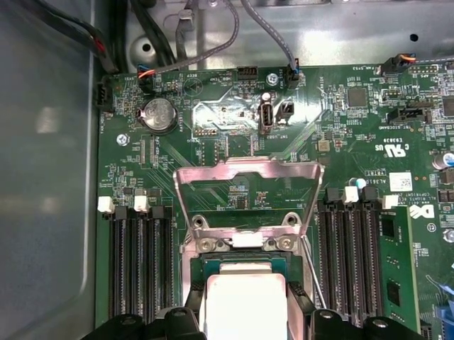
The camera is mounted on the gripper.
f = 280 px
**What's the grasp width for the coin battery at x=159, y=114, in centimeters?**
2.3 cm

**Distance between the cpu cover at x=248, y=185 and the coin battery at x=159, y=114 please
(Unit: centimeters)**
6.9 cm

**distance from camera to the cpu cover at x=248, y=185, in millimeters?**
169 mm

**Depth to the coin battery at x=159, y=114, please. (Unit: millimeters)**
170 mm

